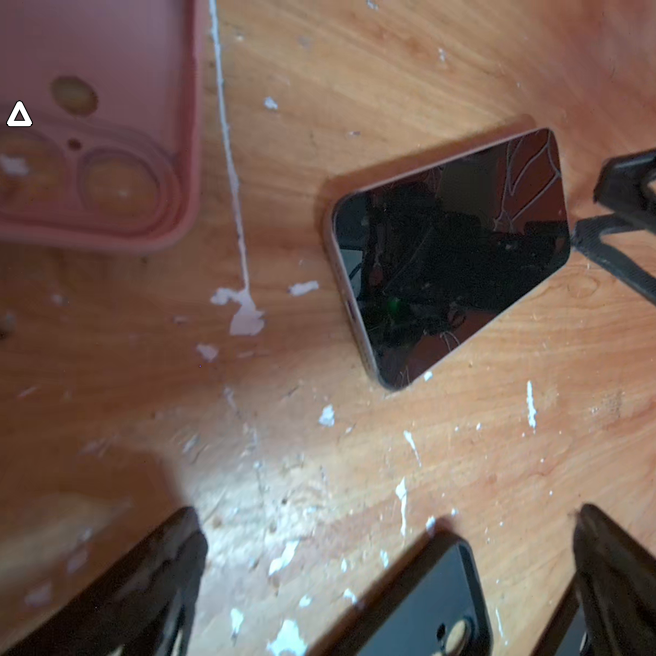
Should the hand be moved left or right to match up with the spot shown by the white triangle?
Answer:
Relative to the end effector, the spot shown by the white triangle falls on the left.
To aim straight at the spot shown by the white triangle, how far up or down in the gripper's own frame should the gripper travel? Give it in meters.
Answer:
The gripper's vertical error to the spot shown by the white triangle, expressed in its own frame, is 0.088 m up.
